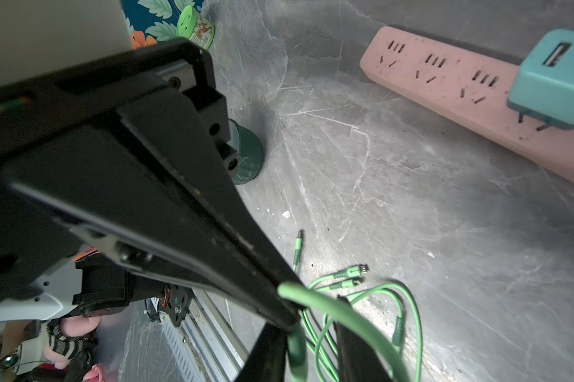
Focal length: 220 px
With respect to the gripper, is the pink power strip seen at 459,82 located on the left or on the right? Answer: Looks like right.
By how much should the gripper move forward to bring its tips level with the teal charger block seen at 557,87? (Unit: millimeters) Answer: Looks like 62 millimeters.
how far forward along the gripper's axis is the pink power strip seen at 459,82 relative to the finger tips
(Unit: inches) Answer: About 5.1 inches along the axis.
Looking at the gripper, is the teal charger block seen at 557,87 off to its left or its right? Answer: My answer: right.
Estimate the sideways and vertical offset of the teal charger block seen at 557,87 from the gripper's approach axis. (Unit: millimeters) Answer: It's 132 millimeters right and 81 millimeters up in the gripper's frame.
